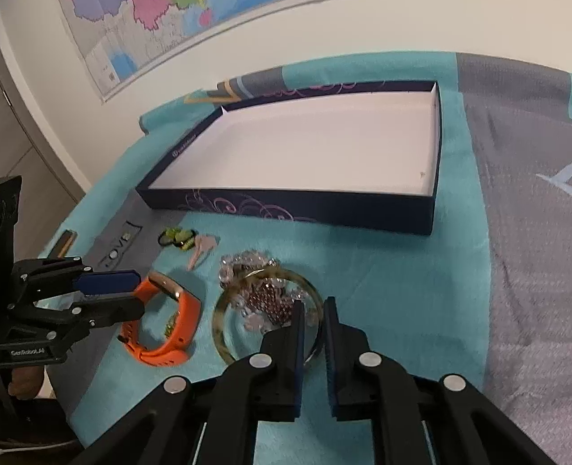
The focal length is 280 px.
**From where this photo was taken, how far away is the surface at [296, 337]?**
I'd estimate 3 inches.

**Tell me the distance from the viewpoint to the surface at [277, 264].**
About 7 inches from the camera.

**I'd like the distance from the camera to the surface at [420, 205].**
Estimated at 5 inches.

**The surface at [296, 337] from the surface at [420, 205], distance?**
Around 4 inches.

